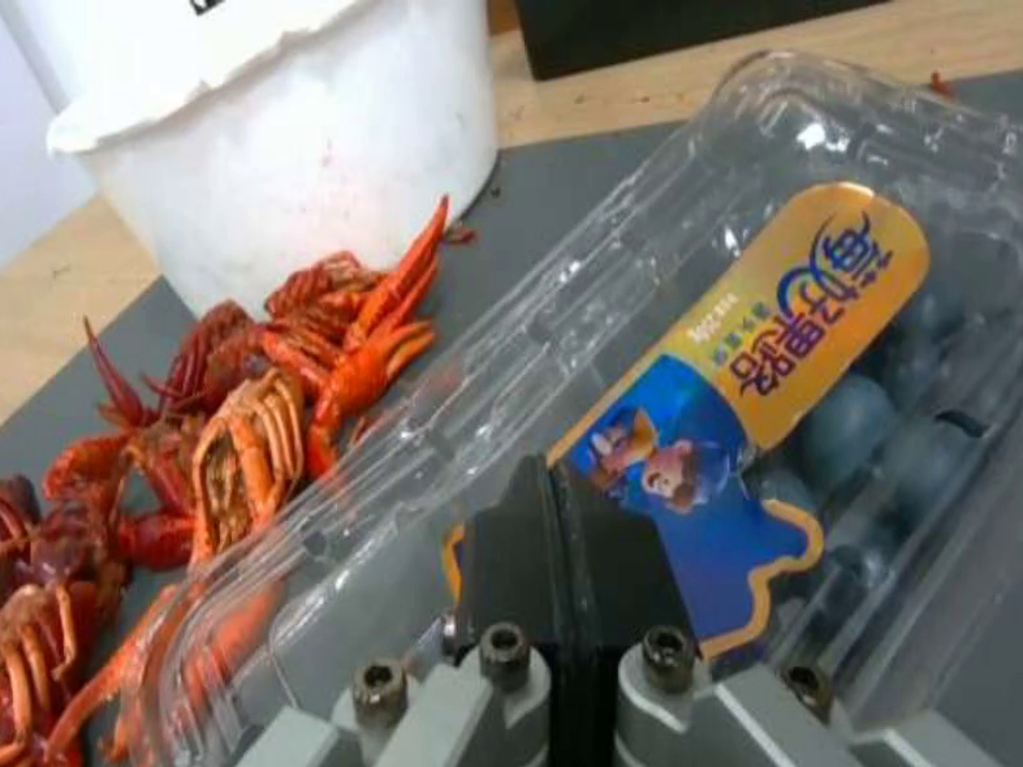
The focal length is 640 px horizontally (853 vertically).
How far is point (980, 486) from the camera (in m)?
0.137
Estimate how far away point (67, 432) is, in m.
0.328
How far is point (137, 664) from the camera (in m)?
0.177
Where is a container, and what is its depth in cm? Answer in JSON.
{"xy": [286, 134], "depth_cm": 24.8}
